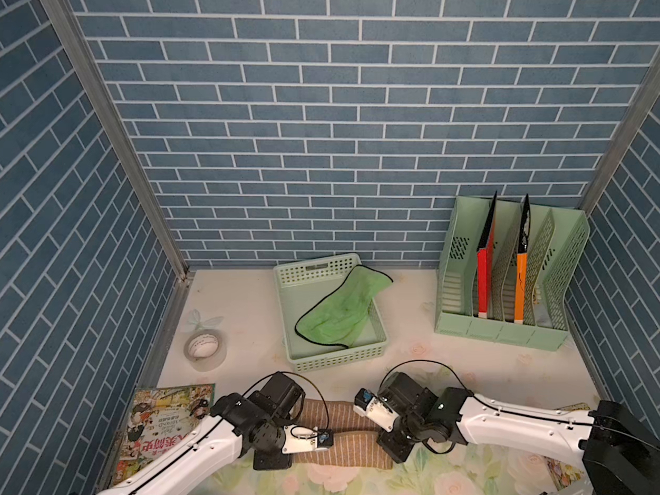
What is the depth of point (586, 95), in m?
0.880
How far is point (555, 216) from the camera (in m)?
1.007
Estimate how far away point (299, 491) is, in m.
0.818
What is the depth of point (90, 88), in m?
0.825
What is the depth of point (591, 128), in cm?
92.2
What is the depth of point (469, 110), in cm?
88.7
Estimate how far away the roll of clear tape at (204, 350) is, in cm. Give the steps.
Real size ~ 11.6 cm
Edges: (183, 350), (226, 350)
Size in pixels = 226 - 183 = 43 px
Focal length ~ 390 px
Distance from the camera = focal length * real size / size in pixels = 390 * 11.6 / 43 = 105.2 cm
